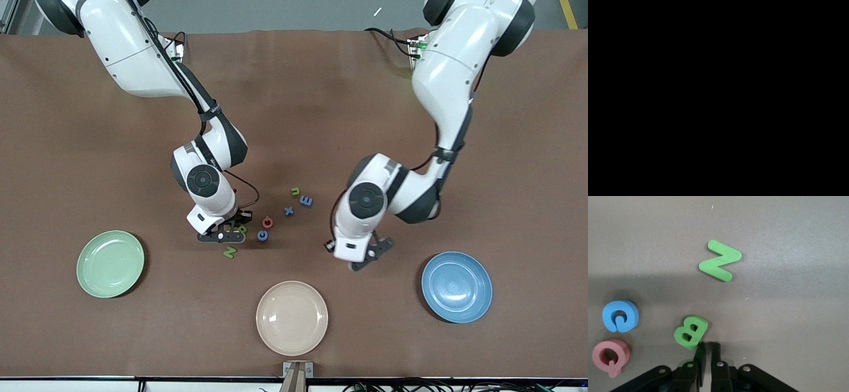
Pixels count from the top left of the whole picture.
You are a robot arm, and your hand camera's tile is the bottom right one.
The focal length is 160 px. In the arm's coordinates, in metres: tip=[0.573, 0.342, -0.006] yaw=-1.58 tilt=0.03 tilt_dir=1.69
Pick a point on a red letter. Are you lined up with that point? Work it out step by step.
Red letter: at (610, 356)
Where the gripper would land: (709, 352)
Error right in the image ≈ -0.102 m
Error up in the image ≈ -0.003 m
Image right, in the arm's axes = (cos(yaw), sin(yaw)) = (cos(-1.58), sin(-1.58)) = (-0.009, -1.000)
Image up, in the arm's axes = (-sin(yaw), cos(yaw)) = (1.000, -0.009)
Move = error right · image right + error up · image up = -0.102 · (-0.009, -1.000) + (-0.003) · (1.000, -0.009) = (-0.002, 0.102) m
Target = tip + move = (0.573, 0.342) + (-0.002, 0.102) = (0.571, 0.444) m
Distance to move = √((-0.002)² + 0.102²) = 0.102 m
Lined up (within 0.02 m)? 0.102 ≥ 0.02, so no
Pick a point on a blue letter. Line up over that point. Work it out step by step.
Blue letter: at (620, 315)
Where the gripper would land: (709, 352)
Error right in the image ≈ -0.082 m
Error up in the image ≈ 0.042 m
Image right, in the arm's axes = (cos(yaw), sin(yaw)) = (cos(-1.58), sin(-1.58)) = (-0.009, -1.000)
Image up, in the arm's axes = (-sin(yaw), cos(yaw)) = (1.000, -0.009)
Move = error right · image right + error up · image up = -0.082 · (-0.009, -1.000) + 0.042 · (1.000, -0.009) = (0.043, 0.082) m
Target = tip + move = (0.573, 0.342) + (0.043, 0.082) = (0.616, 0.424) m
Distance to move = √(0.043² + 0.082²) = 0.093 m
Lined up before moving (within 0.02 m)? 0.093 ≥ 0.02, so no
